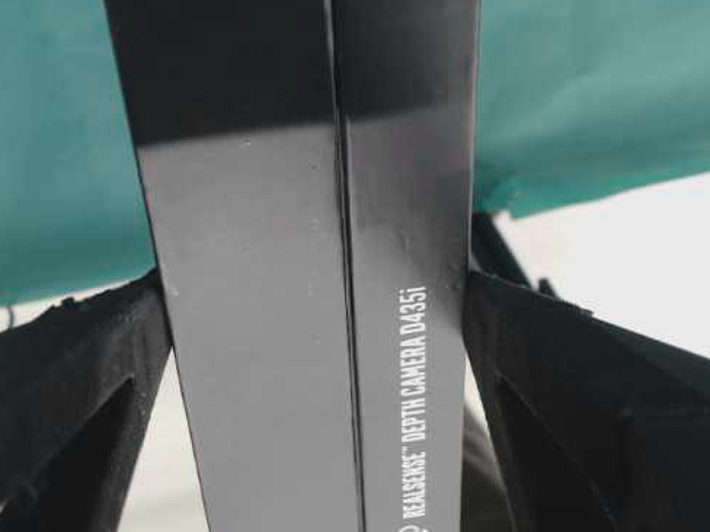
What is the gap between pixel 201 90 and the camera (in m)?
0.129

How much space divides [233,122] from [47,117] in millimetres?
358

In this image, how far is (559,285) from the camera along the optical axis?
604 mm

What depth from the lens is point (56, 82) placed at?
45.1 centimetres

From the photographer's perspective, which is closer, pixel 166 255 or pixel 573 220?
pixel 166 255

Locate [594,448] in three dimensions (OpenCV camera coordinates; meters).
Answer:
(0.026, 0.020, 0.101)

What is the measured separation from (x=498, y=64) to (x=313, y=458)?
0.361 meters

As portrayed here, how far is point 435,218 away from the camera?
14.9cm

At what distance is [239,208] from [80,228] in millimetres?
382

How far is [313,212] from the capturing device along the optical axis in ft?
0.474

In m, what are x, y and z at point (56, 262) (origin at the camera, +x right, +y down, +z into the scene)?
(-0.169, -0.002, 0.515)

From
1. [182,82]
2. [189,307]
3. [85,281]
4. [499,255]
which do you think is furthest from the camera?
[85,281]

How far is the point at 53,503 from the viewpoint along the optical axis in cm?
12.9

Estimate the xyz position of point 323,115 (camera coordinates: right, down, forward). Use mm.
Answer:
(-5, -22, 135)

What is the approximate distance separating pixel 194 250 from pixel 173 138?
0.020 m

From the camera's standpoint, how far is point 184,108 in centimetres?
13.1

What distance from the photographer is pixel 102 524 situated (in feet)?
0.427

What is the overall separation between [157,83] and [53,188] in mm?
378

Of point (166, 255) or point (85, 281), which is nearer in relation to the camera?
point (166, 255)

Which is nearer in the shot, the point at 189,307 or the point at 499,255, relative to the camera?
the point at 189,307

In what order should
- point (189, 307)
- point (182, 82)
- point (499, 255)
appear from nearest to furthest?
1. point (182, 82)
2. point (189, 307)
3. point (499, 255)

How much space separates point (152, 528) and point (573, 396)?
25.54 inches

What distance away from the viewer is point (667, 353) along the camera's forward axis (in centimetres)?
11.5
